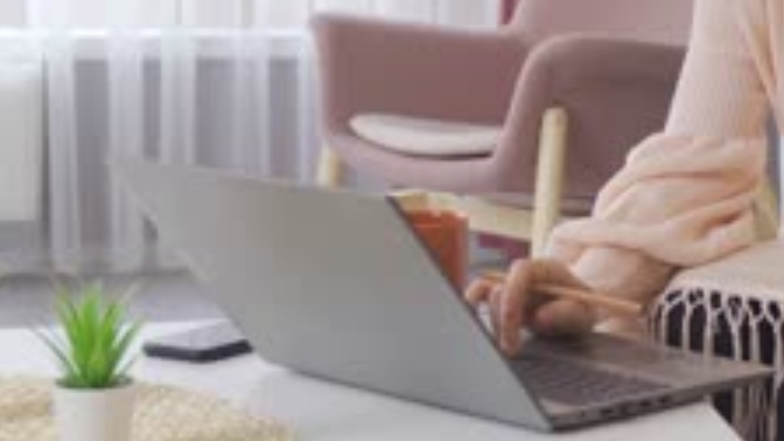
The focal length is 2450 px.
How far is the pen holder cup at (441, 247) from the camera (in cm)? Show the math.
Edge pixels: (408, 211), (463, 289)
Actual size: about 7.9 cm
Size in the image = sqrt((463 - 408)^2 + (289 - 211)^2) = 95 px
Depth = focal length * actual size / size in the image = 2450 * 7.9 / 95 = 203.7 cm
